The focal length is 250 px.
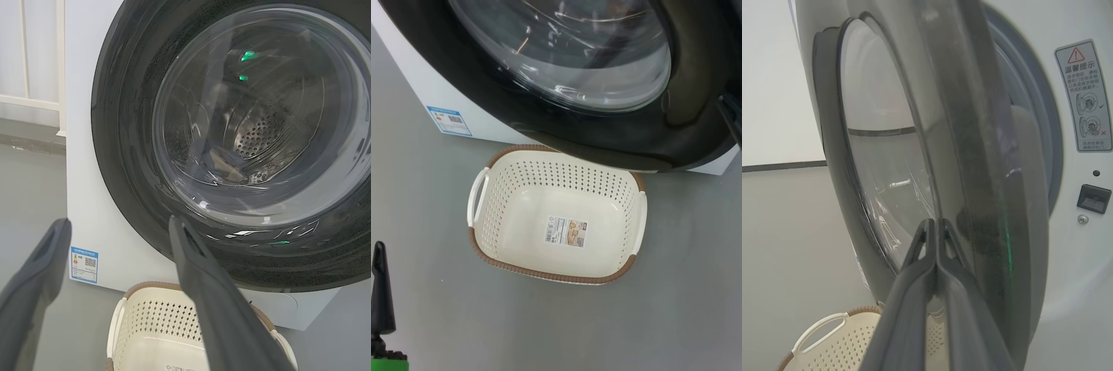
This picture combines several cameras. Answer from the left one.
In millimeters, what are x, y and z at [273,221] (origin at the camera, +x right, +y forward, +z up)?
(139, 453, -59)

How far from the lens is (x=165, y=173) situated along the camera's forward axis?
0.43 meters

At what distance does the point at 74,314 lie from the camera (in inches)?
20.23

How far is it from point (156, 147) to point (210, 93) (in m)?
0.12

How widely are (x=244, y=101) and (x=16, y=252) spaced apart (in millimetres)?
644

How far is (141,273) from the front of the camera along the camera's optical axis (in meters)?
0.55

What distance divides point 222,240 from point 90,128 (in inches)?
11.29

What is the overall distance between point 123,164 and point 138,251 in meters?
0.21

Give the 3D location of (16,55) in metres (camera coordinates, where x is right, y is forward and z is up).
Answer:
(-0.691, 0.904, 0.544)

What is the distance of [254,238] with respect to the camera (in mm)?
447

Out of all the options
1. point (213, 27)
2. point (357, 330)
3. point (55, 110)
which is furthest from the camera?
point (55, 110)

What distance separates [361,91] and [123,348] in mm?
563

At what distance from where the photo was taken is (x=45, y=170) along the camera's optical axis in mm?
940

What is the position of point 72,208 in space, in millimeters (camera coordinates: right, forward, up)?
(-218, 463, -47)

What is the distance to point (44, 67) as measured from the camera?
93.8 cm

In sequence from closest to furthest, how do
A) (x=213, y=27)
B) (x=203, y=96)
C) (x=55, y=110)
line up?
(x=213, y=27) < (x=203, y=96) < (x=55, y=110)

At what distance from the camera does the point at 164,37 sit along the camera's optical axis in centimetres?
32.0

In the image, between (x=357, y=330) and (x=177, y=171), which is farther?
(x=357, y=330)

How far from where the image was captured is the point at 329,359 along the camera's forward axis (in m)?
0.59

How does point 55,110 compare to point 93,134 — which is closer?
point 93,134

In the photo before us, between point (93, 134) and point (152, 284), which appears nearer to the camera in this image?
point (93, 134)

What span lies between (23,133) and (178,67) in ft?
3.16

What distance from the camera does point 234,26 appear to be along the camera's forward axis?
0.34m
